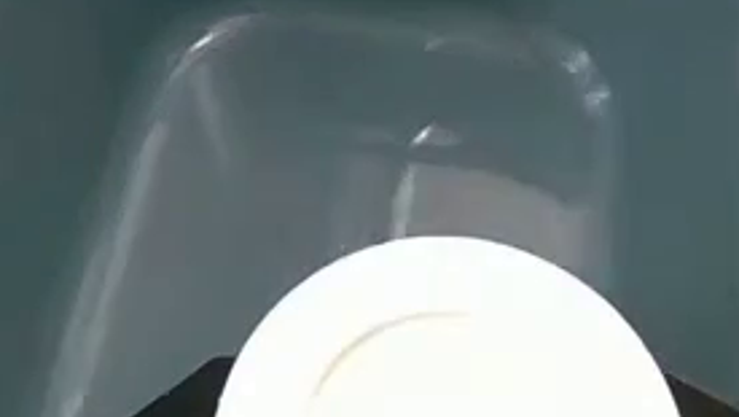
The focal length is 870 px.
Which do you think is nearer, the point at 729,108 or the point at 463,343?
the point at 463,343

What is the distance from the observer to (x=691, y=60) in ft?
0.78

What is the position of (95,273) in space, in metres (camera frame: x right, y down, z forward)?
(-0.078, 0.018, 0.246)

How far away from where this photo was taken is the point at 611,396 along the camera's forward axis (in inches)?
3.13

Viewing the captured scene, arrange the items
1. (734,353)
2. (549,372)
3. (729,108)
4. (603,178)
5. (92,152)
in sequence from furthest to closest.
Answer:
1. (603,178)
2. (92,152)
3. (729,108)
4. (734,353)
5. (549,372)

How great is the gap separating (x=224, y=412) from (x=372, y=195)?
181mm

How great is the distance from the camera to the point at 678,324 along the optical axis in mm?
225

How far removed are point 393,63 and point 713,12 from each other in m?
0.10

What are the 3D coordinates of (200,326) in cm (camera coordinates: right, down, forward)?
(-4.9, 3.4, 24.7)

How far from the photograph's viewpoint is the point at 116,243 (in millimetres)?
253

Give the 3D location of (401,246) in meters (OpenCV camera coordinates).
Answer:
(0.003, 0.004, 0.088)

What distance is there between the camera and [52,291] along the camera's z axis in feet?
0.75

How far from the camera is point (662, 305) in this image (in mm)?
236

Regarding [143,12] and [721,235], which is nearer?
[721,235]

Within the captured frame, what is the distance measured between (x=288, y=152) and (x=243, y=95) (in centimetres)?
2.5

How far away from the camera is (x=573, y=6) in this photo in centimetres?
27.3

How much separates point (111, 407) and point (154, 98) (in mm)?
95

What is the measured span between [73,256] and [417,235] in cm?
9.8

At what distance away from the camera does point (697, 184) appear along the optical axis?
22.8cm

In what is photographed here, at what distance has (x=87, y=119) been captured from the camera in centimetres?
24.0

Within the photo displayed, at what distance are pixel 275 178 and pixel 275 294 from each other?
38mm

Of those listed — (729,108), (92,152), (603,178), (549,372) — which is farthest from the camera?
(603,178)

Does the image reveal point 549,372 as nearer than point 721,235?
Yes
